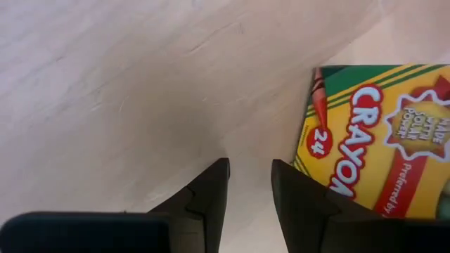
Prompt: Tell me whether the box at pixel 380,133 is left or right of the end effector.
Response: right

